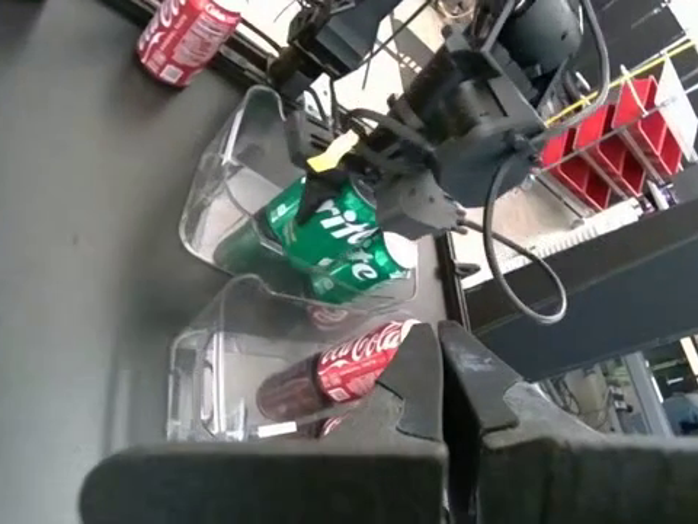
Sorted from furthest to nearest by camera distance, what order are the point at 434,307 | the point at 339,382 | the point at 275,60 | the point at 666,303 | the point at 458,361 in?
the point at 666,303 > the point at 434,307 > the point at 275,60 > the point at 339,382 > the point at 458,361

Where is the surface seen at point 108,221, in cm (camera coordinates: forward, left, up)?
(43.3, 21.4, 3.6)

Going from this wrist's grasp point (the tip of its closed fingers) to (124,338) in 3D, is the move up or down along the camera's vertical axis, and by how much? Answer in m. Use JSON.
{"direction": "down", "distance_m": 0.044}

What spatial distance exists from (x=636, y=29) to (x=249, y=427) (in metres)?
4.983

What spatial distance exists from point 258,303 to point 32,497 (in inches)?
9.77

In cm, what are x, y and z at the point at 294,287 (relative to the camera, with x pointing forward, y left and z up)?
(53.7, 6.1, -2.9)

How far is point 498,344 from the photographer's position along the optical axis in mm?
1560

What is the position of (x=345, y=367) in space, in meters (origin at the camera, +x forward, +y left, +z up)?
(0.492, 0.003, -0.110)

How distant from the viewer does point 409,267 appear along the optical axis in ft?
1.675

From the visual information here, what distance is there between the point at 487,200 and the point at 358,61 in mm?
374

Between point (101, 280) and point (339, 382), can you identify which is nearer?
point (101, 280)

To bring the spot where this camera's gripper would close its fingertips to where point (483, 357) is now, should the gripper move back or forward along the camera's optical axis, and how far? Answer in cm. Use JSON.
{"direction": "back", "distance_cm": 2.6}

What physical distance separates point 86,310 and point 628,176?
4157mm

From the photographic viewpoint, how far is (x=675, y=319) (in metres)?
1.424

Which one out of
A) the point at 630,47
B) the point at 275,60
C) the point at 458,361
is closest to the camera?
the point at 458,361

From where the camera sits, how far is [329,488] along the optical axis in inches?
1.37

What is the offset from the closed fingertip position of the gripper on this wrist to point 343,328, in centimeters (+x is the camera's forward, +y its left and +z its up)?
(48.1, 2.4, -6.4)

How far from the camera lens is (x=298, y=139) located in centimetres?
37.4

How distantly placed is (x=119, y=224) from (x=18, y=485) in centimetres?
21.7

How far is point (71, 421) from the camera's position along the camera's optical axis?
35.0 cm

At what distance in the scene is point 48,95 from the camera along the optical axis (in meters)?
0.444

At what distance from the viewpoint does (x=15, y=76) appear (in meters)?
0.428

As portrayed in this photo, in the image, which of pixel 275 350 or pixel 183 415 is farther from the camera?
pixel 275 350

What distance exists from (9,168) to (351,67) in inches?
15.48

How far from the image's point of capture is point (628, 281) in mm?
1346

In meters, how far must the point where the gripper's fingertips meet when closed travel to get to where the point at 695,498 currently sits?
0.075

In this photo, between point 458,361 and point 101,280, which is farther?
point 101,280
